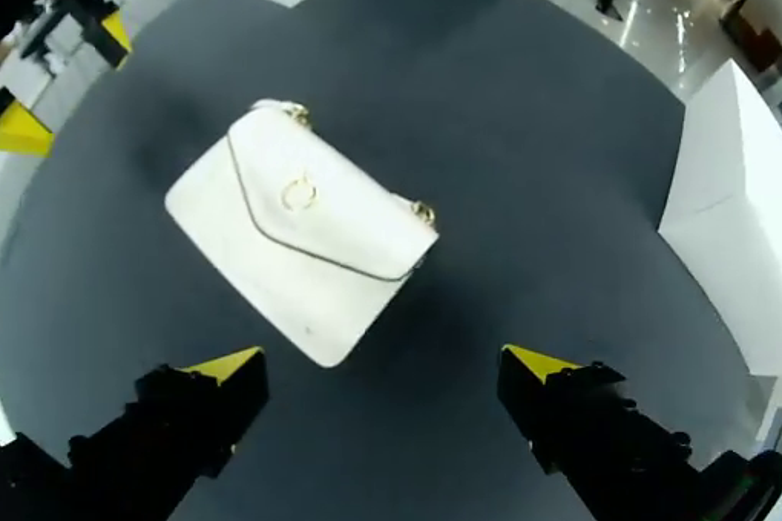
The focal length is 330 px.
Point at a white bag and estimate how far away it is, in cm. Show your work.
Pixel: (302, 229)
Opposite edges: (241, 294), (348, 160)
Apparent span = √((348 − 241)² + (294 − 160)²) = 171 px
True span ≈ 13.0 cm
Distance from the camera = focal length × true span / apparent span = 330 × 13.0 / 171 = 25.1 cm
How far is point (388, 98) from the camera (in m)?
0.327
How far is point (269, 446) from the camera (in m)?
0.239
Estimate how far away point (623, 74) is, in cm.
34.5
